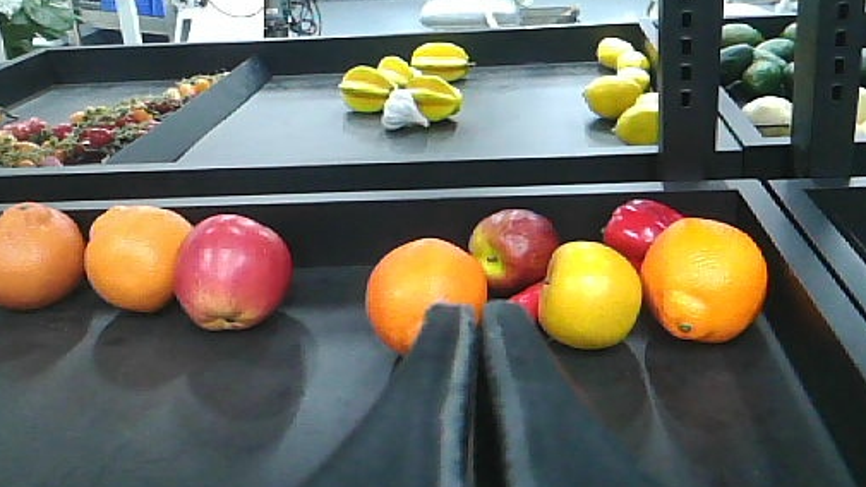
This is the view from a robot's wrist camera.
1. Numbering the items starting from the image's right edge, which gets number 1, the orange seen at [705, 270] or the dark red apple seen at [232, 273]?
the orange
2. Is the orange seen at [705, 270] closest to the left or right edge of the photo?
right
